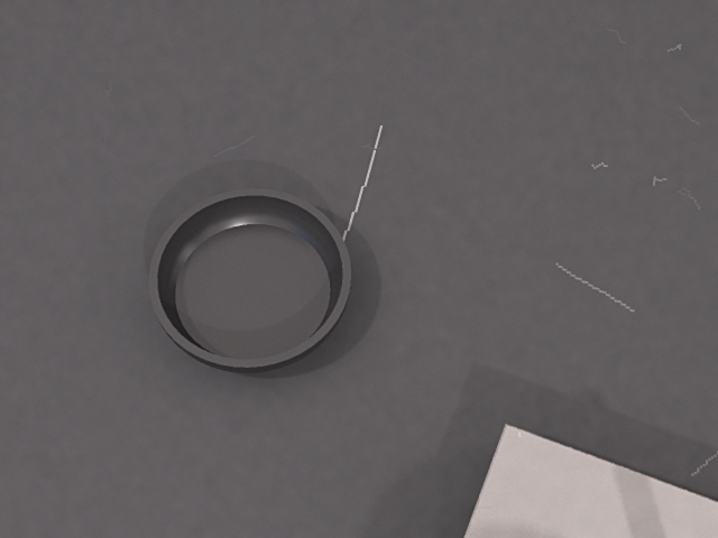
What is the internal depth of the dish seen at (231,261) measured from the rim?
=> 1.0 cm
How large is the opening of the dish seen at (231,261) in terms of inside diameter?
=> 5.0 cm
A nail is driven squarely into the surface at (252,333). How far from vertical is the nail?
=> 0°
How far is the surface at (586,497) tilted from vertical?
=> 90°
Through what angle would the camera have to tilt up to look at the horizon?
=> 62°
